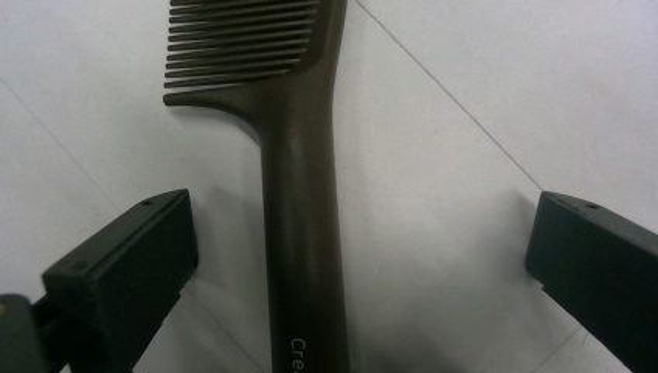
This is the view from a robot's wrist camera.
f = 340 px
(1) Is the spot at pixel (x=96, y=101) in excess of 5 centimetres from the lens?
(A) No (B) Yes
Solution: B
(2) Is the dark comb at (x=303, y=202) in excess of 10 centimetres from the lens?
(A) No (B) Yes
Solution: A
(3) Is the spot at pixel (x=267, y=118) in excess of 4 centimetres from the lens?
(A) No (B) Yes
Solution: B
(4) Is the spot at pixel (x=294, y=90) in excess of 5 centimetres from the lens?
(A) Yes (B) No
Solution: A
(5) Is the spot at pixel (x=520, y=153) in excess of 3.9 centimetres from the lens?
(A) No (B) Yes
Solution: B
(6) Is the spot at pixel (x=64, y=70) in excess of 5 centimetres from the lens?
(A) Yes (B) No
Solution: A
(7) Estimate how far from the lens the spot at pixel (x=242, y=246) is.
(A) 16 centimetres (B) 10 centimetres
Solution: B
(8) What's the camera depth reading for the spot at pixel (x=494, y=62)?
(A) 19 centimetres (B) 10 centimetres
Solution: B
